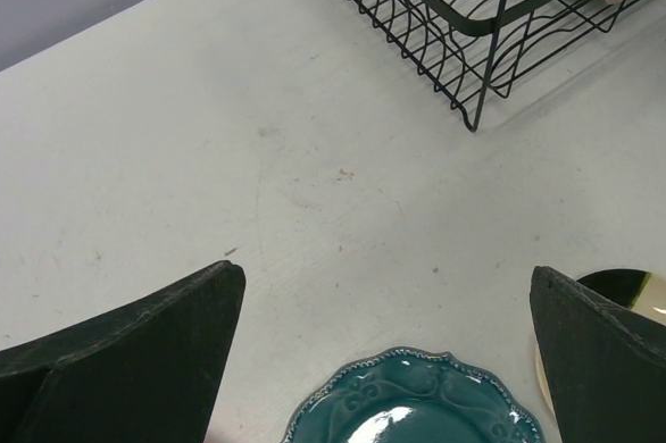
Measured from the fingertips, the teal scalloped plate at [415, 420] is 26.0 cm away.
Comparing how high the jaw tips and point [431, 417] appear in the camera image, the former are higher.
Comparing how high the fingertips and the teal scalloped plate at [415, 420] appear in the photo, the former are higher.
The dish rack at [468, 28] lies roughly 25.6 cm from the fingertips.
